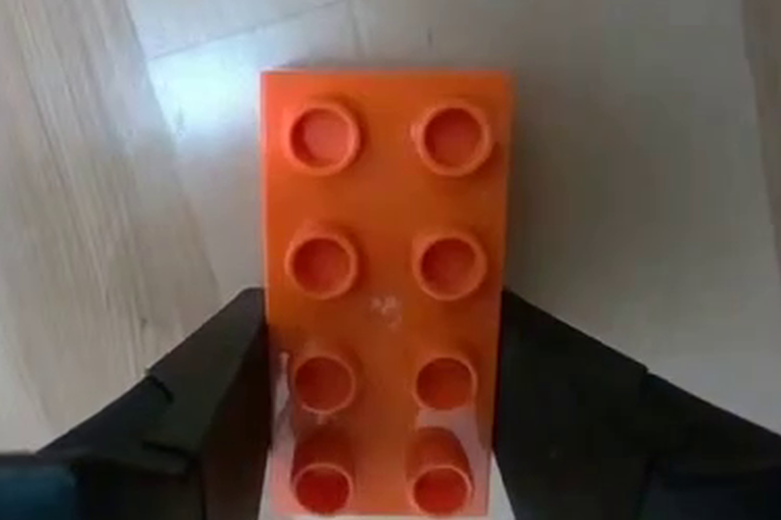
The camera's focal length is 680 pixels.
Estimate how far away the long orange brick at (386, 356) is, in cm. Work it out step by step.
Real size ≈ 6.2 cm
Edge pixels: (386, 71), (386, 514)
Size in the image = 514 − 71 = 443 px
Depth = focal length × real size / size in the image = 680 × 6.2 / 443 = 9.5 cm
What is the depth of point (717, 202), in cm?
10.2
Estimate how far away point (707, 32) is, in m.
0.096
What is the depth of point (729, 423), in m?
0.063
